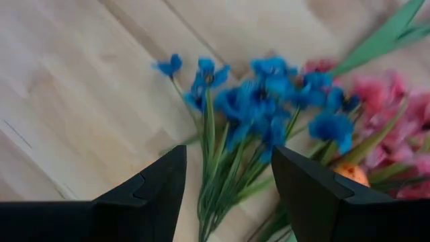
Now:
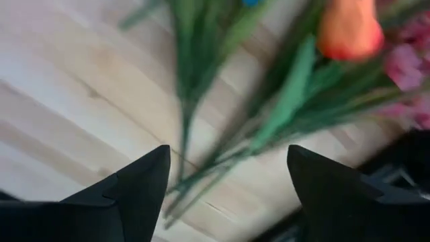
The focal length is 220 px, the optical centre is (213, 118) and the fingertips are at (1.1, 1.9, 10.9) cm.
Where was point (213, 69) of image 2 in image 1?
[229, 206]
